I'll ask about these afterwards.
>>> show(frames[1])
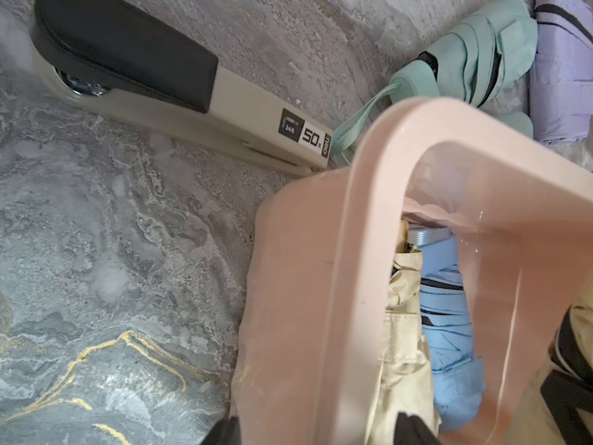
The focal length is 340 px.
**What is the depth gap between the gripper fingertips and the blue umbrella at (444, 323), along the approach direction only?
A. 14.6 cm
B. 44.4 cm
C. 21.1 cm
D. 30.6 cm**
A

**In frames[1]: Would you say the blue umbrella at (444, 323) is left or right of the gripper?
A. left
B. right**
B

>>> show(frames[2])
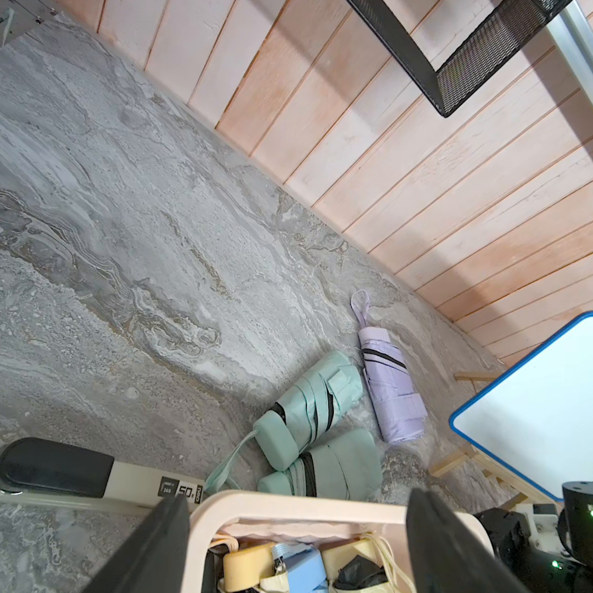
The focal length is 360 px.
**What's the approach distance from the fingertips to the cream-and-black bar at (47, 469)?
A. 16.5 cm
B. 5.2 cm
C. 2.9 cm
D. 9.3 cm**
D

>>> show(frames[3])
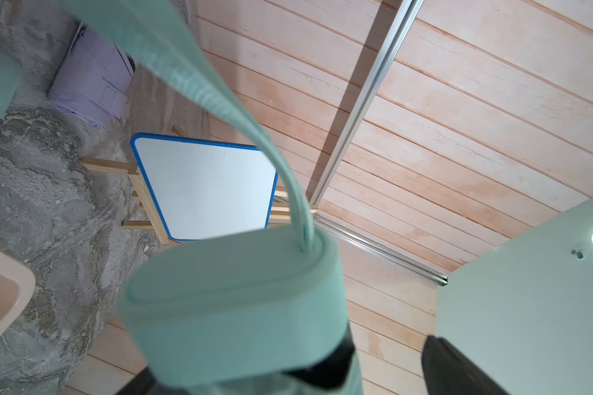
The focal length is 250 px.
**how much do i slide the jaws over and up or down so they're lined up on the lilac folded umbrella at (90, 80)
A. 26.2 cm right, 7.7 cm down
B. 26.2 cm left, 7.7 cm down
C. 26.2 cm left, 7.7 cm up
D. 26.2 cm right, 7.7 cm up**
C

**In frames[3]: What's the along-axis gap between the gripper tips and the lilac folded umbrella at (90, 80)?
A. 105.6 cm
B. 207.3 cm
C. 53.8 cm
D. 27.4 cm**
D

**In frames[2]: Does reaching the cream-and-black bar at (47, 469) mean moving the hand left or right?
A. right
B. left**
B

